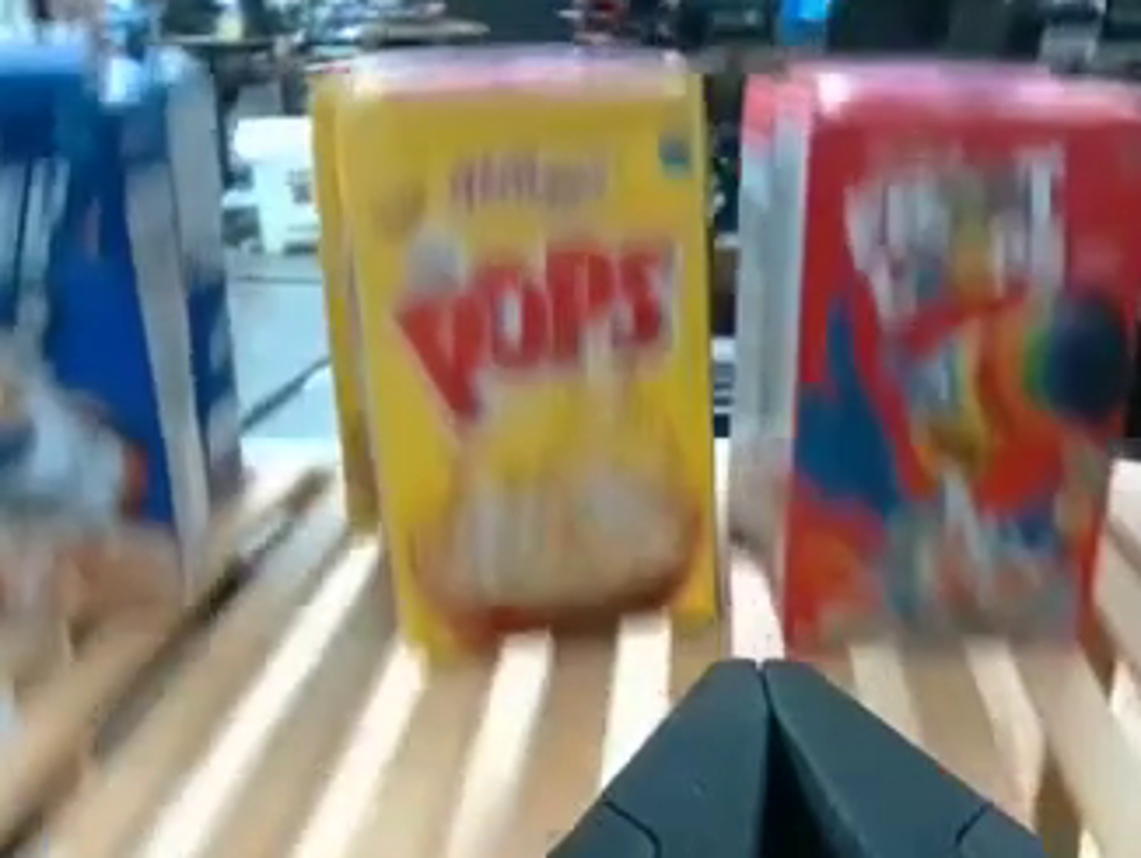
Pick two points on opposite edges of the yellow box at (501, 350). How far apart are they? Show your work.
Actual size ≈ 7.3 cm
Opposite edges: (364, 366), (708, 328)
Size in the image = √((708 − 364)² + (366 − 328)²) = 346 px
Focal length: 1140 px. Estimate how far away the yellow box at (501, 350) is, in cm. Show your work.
Distance from the camera = focal length × actual size ÷ size in the image = 1140 × 7.3 ÷ 346 = 24.1 cm
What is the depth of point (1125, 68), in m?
0.391
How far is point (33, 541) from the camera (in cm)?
26.3
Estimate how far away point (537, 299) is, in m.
0.235
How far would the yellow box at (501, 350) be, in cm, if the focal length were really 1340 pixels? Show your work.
Distance from the camera = focal length × actual size ÷ size in the image = 1340 × 7.3 ÷ 346 = 28.3 cm
